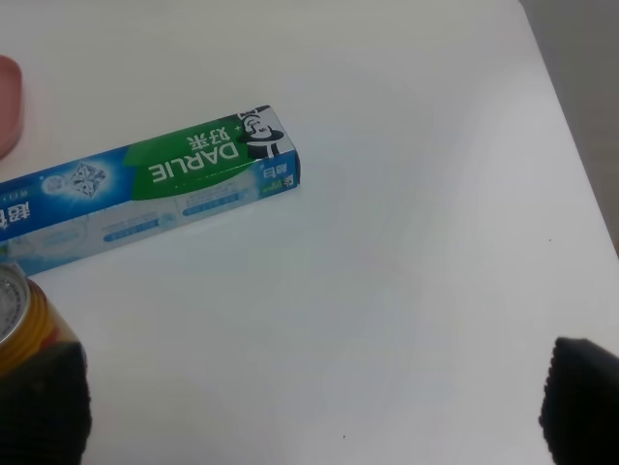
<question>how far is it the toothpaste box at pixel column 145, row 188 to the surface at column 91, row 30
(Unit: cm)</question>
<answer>26.7 cm</answer>
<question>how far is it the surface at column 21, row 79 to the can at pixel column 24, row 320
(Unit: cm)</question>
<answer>31.5 cm</answer>
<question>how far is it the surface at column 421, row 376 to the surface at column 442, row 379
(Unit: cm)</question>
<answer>1.4 cm</answer>
